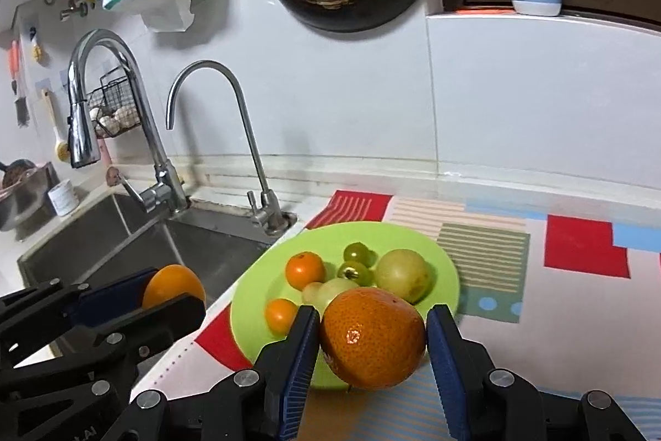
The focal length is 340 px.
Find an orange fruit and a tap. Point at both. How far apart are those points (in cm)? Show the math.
Orange fruit: pixel (372, 334), depth ≈ 10.5 cm
Tap: pixel (167, 192), depth ≈ 55.5 cm
Offset in the image plane ≈ 39.6 cm
Depth offset = 55.5 − 10.5 = 45.0 cm
Distance = √(offset in the image plane² + depth offset²) = √(39.6² + 45.0²) = 59.9 cm
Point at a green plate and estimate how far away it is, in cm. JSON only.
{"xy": [262, 284], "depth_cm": 33.4}
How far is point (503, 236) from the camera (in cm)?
36.6
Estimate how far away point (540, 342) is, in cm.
24.5
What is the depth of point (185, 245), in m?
0.49
